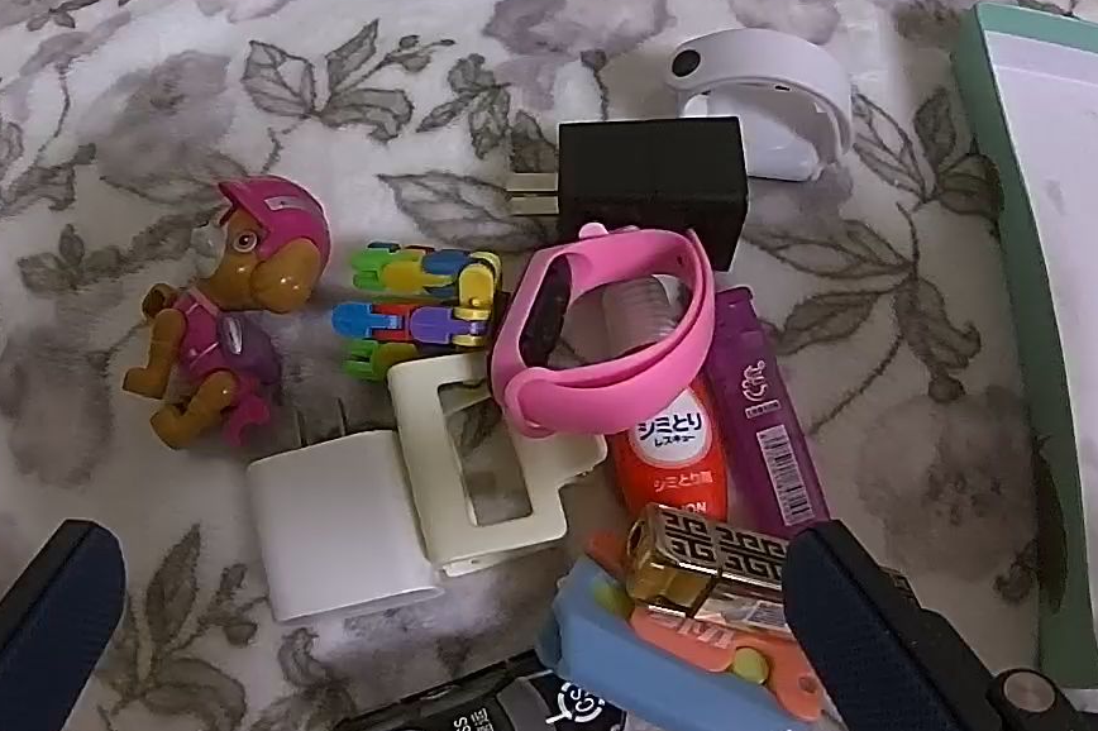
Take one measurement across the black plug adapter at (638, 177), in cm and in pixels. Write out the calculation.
Actual span ~ 5.1 cm
Opposite edges: (559, 163), (747, 198)
Span in pixels = sqrt((747 - 559)**2 + (198 - 163)**2) = 191 px
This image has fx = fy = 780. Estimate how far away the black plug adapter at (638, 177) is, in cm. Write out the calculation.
Depth = focal length * actual span / span in pixels = 780 * 5.1 / 191 = 20.8 cm
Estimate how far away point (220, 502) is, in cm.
21.3
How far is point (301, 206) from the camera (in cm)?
21.6
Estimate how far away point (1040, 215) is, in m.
0.211
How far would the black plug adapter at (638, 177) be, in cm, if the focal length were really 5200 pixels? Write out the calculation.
Depth = focal length * actual span / span in pixels = 5200 * 5.1 / 191 = 138.8 cm
